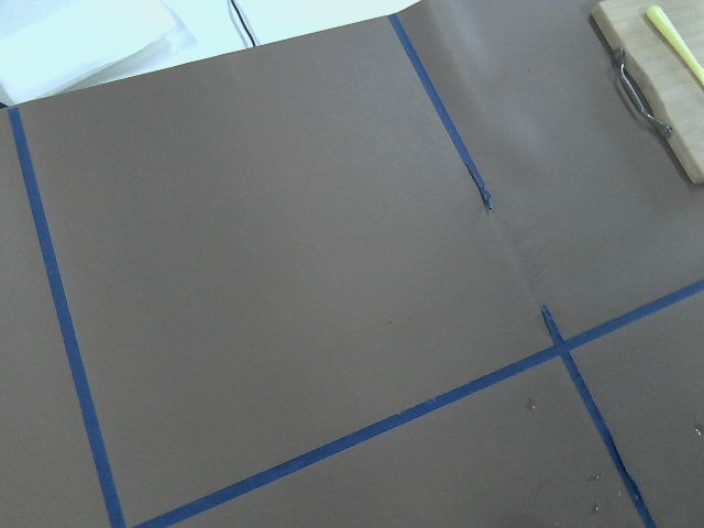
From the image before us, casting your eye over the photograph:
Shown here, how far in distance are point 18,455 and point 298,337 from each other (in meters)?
0.24

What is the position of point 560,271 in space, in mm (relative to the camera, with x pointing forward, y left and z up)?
(501, -204, -4)

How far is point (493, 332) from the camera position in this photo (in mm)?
474

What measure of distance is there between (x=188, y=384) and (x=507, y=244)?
322 mm

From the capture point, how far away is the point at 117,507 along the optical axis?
39.3 centimetres

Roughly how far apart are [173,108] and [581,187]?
423mm

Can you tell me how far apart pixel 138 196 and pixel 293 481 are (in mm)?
288

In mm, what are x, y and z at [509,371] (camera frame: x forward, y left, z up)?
(465, -143, -95)

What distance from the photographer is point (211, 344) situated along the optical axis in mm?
439

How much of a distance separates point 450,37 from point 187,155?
0.32m

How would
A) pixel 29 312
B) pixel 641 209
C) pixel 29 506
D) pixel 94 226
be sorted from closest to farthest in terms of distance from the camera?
pixel 29 506
pixel 29 312
pixel 94 226
pixel 641 209

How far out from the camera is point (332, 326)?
0.46 metres

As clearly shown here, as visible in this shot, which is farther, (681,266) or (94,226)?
(681,266)

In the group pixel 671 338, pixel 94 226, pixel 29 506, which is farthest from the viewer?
pixel 671 338

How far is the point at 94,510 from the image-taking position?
1.280ft

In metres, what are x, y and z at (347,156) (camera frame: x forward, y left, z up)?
(0.511, 0.006, 0.110)

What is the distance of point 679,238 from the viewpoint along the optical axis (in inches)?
20.84

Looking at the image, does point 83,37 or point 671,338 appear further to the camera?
point 83,37

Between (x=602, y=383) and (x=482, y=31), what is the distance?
400mm

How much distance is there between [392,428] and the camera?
43.6 cm

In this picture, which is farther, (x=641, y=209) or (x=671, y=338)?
(x=641, y=209)

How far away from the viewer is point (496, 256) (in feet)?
1.63

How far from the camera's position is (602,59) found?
589 millimetres
